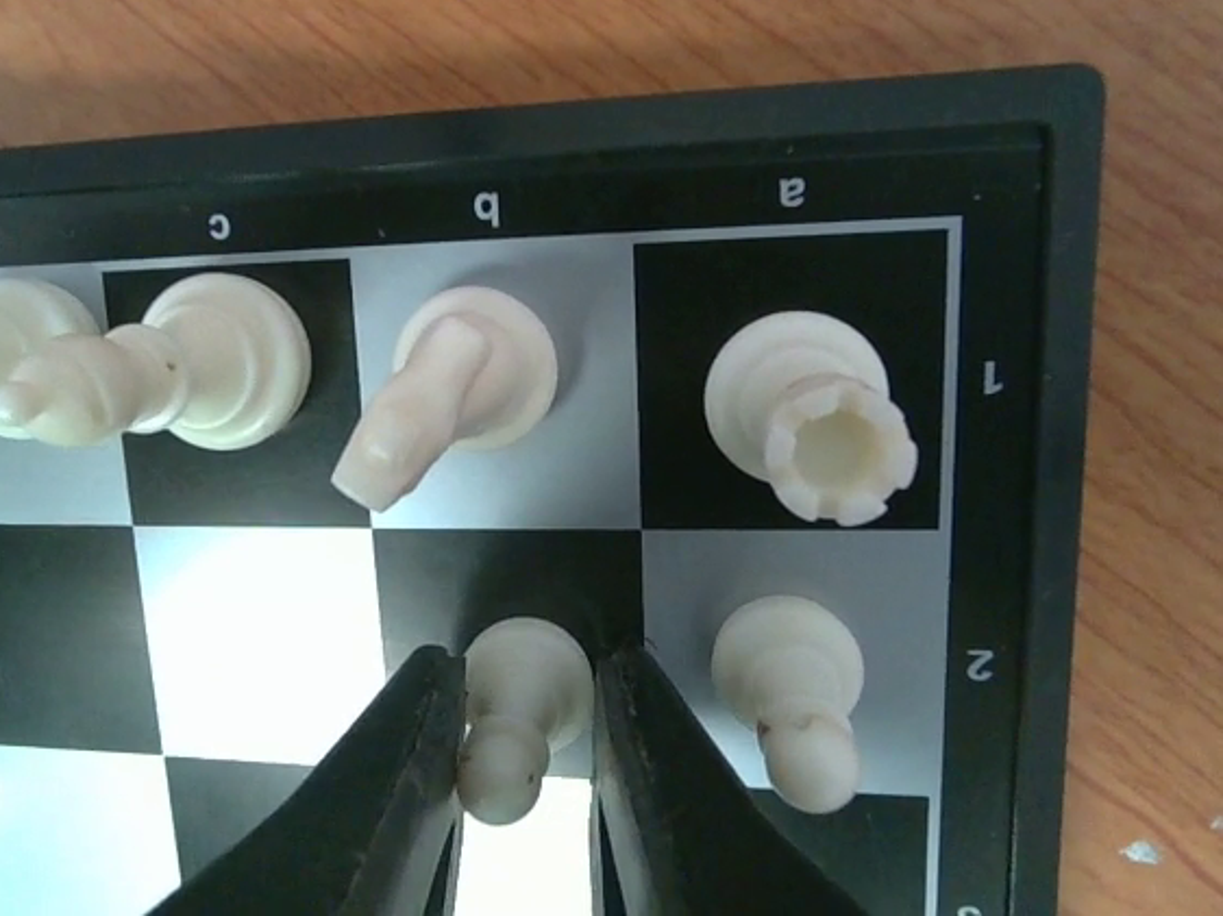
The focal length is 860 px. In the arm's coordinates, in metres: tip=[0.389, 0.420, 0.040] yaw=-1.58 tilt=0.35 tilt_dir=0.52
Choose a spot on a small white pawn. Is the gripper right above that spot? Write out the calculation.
Small white pawn: pixel (784, 660)
Where the gripper would land: (537, 694)
Offset right in the image ≈ 0.026 m
Offset up in the image ≈ 0.007 m
Image right, in the arm's axes = (cos(yaw), sin(yaw)) = (cos(-1.58), sin(-1.58)) = (-0.009, -1.000)
Image up, in the arm's axes = (-sin(yaw), cos(yaw)) = (1.000, -0.009)
Move = offset right × image right + offset up × image up = 0.026 × (-0.009, -1.000) + 0.007 × (1.000, -0.009) = (0.007, -0.026) m
New position = tip + move = (0.389, 0.420) + (0.007, -0.026) = (0.396, 0.394) m
Distance to move = √(0.007² + (-0.026)²) = 0.027 m
Lined up (within 0.02 m)? 0.027 ≥ 0.02, so no
